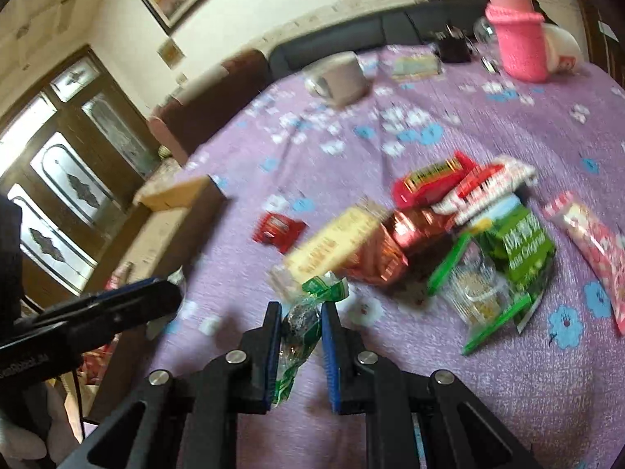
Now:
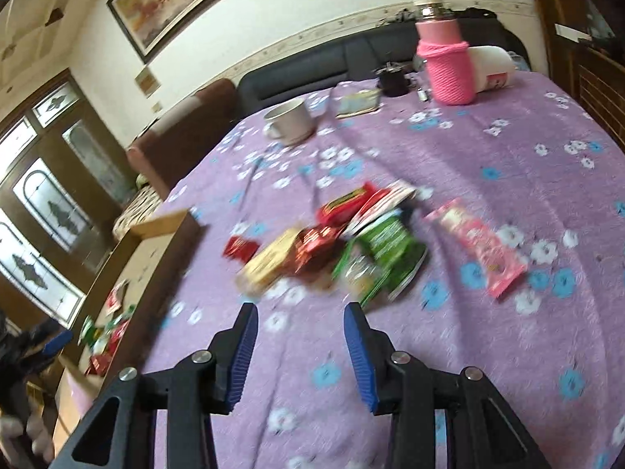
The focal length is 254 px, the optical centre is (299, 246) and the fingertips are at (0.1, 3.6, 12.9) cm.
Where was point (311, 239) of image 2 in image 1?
[408, 228]
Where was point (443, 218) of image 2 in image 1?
[566, 216]
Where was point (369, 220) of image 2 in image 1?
[480, 207]
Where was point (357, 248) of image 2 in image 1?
[475, 249]
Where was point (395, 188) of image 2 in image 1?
[508, 164]
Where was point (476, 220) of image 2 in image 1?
[602, 225]
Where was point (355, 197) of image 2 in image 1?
[450, 170]
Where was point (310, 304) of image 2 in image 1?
[394, 326]
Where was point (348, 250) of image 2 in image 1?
[458, 250]
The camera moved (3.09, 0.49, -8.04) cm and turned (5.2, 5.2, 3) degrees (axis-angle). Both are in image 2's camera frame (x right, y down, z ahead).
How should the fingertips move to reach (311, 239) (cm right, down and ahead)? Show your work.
In image 1: (408, 228)
Lens distortion: small
With the camera's turn undone = (408, 228) rotated by (-5.2, -5.2, -3) degrees = (381, 246)
Parallax in x = 381 - 311 = 70 px
Pixels from centre = 381 - 299 = 82 px
Depth = (focal length * move right - pixels from centre * move ahead) / parallax = (254 * 3.09 - 82 * (-8.04)) / 70 = (784.86 - (-659.28)) / 70 = 1444.14 / 70 = 20.6 cm
Right of the camera = (x - centre x) * depth / focal length = (311 - 299) * 20.6 / 254 = 1.0 cm
Down from the camera = (y - centre y) * depth / focal length = (239 - 246) * 20.6 / 254 = -0.6 cm
From the fingertips = (right, down, depth) - fingertips = (1.0, -0.6, 20.6) - (0.1, 3.6, 12.9) = (0.9, -4.2, 7.7) cm
Between the fingers? no
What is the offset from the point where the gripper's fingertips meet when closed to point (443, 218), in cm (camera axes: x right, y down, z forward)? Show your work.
In image 1: (566, 216)
Lens distortion: too large to triangulate
Estimated depth ≈ 17.7 cm
Right of the camera ≈ 11.4 cm
Down from the camera ≈ -2.2 cm
From the fingertips = (right, down, depth) - fingertips = (11.4, -2.2, 17.7) - (0.1, 3.6, 12.9) = (11.3, -5.8, 4.8) cm
Between the fingers? no
